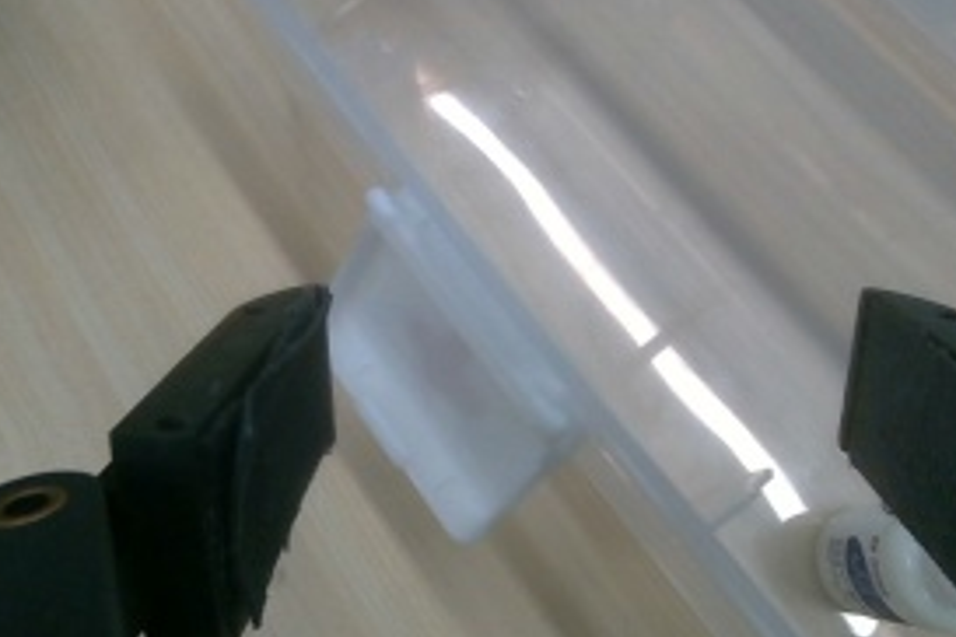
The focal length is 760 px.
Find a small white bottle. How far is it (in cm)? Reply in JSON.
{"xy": [880, 575], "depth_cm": 18.4}
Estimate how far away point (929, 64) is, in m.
0.277
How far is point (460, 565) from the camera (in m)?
0.226
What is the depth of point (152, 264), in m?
0.256
